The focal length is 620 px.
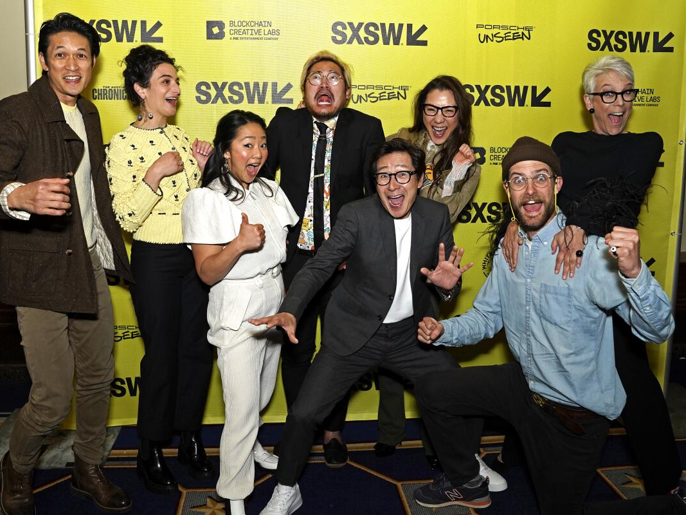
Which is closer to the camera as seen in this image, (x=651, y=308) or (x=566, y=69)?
(x=651, y=308)

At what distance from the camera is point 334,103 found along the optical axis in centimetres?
293

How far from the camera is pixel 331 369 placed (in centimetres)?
261

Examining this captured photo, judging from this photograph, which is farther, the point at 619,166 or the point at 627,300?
the point at 619,166

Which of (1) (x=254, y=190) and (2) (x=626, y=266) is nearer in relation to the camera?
(2) (x=626, y=266)

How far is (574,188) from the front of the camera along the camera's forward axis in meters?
2.75

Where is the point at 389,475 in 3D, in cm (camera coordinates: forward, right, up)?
(301, 22, -105)

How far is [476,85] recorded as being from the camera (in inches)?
138

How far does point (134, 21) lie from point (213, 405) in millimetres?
2142

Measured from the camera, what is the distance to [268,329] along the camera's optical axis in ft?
8.42

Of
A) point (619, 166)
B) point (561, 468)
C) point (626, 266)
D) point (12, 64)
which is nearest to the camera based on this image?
point (626, 266)

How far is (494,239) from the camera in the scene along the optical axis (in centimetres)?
279

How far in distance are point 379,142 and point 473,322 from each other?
0.99 m

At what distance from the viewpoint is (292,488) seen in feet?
8.56

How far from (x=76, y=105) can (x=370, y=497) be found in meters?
2.13

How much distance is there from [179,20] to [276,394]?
213cm

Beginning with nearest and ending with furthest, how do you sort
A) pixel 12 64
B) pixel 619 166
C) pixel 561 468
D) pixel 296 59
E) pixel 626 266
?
1. pixel 626 266
2. pixel 561 468
3. pixel 619 166
4. pixel 296 59
5. pixel 12 64

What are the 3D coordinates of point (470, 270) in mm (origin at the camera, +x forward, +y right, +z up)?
(3701, 750, -78)

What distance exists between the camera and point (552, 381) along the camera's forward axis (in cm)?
229

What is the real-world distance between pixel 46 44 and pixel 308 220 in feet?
4.33

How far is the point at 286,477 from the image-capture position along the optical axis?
8.34 feet

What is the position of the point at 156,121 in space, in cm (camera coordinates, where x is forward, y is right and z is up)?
(273, -82, 60)

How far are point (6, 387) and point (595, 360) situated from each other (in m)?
3.58
